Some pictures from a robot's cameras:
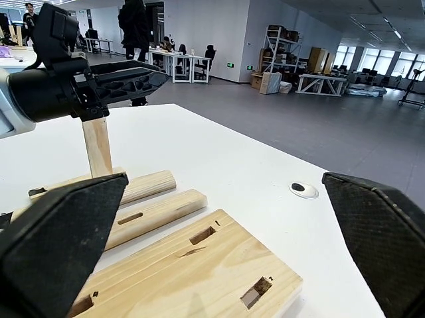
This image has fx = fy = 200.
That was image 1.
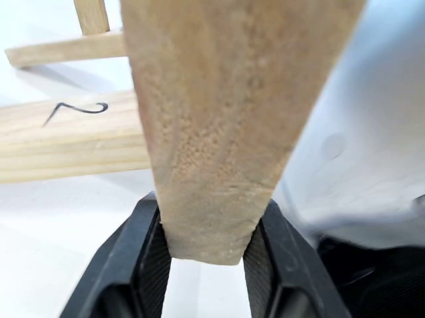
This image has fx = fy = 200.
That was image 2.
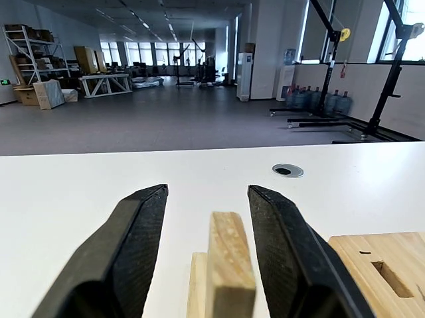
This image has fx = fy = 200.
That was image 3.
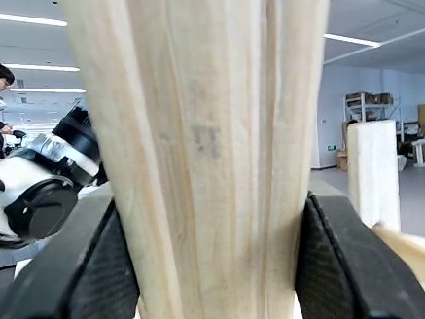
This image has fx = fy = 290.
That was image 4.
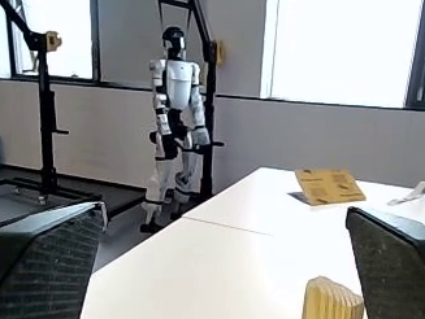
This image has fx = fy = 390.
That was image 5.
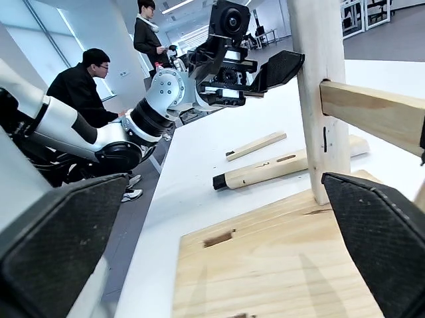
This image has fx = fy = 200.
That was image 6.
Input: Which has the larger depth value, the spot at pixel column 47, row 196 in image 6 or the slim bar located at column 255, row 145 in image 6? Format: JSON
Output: {"value": "slim bar located at column 255, row 145 in image 6"}
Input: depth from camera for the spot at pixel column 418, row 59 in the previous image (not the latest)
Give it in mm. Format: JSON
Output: {"value_mm": 2476}
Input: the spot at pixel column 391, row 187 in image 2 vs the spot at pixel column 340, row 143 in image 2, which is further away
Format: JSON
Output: {"value": "spot at pixel column 340, row 143 in image 2"}
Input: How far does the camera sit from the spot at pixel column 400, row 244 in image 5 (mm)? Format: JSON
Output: {"value_mm": 70}
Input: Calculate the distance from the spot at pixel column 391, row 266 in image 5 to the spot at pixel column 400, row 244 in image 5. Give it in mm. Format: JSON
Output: {"value_mm": 6}
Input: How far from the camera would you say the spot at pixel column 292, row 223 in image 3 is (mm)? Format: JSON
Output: {"value_mm": 63}
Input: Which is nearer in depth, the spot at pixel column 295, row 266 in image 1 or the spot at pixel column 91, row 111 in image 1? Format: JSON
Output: {"value": "spot at pixel column 91, row 111 in image 1"}
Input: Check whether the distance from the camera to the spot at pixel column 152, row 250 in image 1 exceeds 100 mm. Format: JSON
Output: {"value": true}
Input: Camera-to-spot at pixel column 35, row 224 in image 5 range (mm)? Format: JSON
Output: {"value_mm": 75}
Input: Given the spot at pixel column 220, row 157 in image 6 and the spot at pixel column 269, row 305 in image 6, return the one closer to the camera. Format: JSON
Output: {"value": "spot at pixel column 269, row 305 in image 6"}
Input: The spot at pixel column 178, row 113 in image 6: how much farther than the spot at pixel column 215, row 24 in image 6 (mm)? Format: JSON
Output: {"value_mm": 101}
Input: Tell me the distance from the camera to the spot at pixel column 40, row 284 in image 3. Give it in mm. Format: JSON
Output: {"value_mm": 192}
